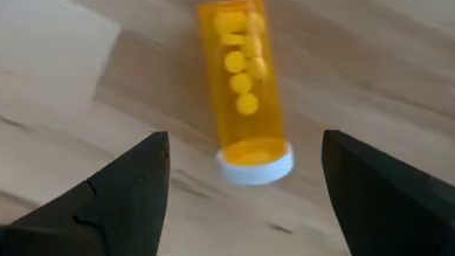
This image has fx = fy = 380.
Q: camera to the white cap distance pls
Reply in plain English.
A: From where the picture was taken, the white cap is about 13.6 cm away.
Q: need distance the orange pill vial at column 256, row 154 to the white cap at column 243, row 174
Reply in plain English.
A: The orange pill vial at column 256, row 154 and the white cap at column 243, row 174 sit about 0.8 cm from each other.
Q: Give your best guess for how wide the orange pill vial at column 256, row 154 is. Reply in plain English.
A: The physical width of the orange pill vial at column 256, row 154 comes out to 2.4 cm.
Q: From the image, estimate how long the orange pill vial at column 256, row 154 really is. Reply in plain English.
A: The longest side of the orange pill vial at column 256, row 154 is approximately 6.7 cm.
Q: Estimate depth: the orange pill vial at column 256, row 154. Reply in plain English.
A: The distance between the lens and the orange pill vial at column 256, row 154 is 13.7 cm.
